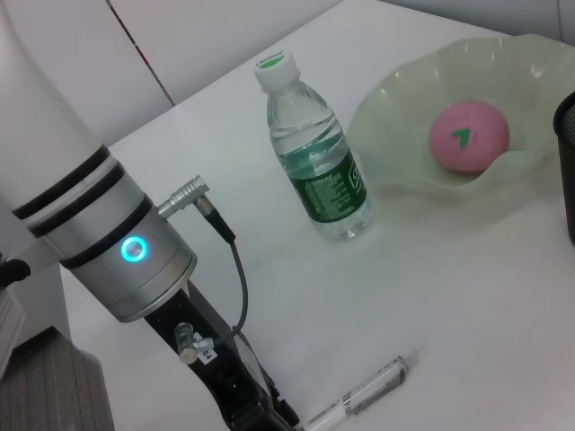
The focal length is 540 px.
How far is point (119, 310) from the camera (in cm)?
30.7
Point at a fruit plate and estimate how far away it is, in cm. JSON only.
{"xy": [522, 74], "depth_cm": 53.0}
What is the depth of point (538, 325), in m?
0.370
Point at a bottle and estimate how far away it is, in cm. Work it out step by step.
Pixel: (306, 132)
Endpoints: (279, 162), (342, 130)
Size in the image = √((342 - 279)² + (162 - 130)²) = 71 px
Real size ≈ 5.9 cm
Distance = focal length × real size / size in the image = 540 × 5.9 / 71 = 44.9 cm
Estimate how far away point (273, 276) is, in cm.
50.6
